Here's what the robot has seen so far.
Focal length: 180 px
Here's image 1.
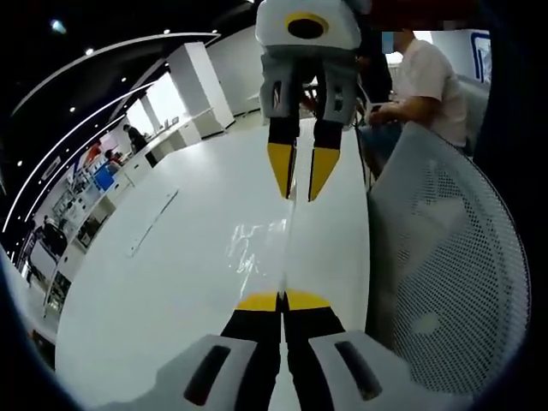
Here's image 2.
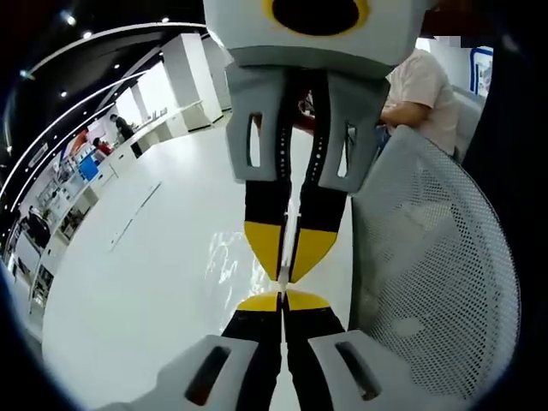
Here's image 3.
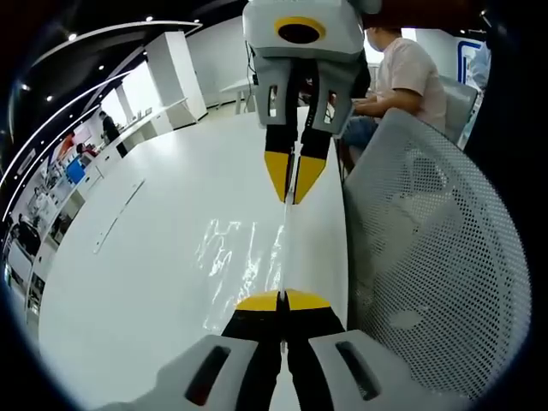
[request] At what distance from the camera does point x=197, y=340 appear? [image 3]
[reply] 16.4cm
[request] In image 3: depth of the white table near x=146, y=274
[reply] 23.9cm
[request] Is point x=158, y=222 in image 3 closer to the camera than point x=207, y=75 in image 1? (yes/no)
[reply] yes
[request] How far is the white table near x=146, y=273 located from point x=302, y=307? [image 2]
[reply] 34.9cm
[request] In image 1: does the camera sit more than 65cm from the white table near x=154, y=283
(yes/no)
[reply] no
